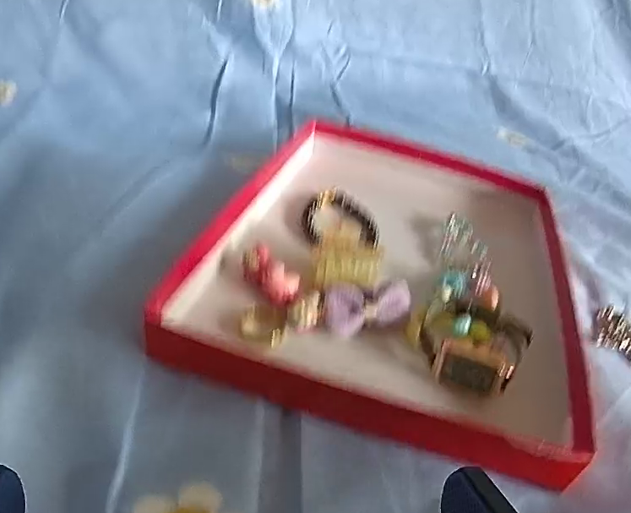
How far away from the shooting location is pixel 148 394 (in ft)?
0.707

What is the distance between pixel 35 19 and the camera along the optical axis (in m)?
0.521

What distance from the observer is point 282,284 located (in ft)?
0.904

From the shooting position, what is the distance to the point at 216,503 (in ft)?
0.590

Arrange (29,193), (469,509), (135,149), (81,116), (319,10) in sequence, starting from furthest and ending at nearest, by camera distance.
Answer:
(319,10)
(81,116)
(135,149)
(29,193)
(469,509)

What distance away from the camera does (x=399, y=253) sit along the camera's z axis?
34.0 cm

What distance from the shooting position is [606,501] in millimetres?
192

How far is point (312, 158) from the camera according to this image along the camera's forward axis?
43.9 centimetres

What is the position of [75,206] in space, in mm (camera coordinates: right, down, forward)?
(-162, -38, 330)

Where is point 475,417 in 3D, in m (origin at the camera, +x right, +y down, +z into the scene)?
(0.078, 0.073, 0.232)

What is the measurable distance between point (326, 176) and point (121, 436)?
276 mm

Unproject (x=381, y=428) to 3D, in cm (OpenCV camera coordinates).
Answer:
(2.9, 7.1, 21.0)

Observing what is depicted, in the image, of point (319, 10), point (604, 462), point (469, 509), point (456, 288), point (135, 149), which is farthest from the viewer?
point (319, 10)

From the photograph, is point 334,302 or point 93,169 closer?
point 334,302

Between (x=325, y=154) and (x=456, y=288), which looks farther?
(x=325, y=154)

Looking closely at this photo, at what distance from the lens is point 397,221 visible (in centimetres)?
37.6

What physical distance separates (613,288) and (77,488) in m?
0.377

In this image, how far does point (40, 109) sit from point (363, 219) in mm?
365

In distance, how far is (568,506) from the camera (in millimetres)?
191

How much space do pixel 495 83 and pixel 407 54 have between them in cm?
11.6

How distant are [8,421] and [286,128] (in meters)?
0.394

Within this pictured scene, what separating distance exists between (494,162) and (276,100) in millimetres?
238

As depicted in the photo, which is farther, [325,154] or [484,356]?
[325,154]
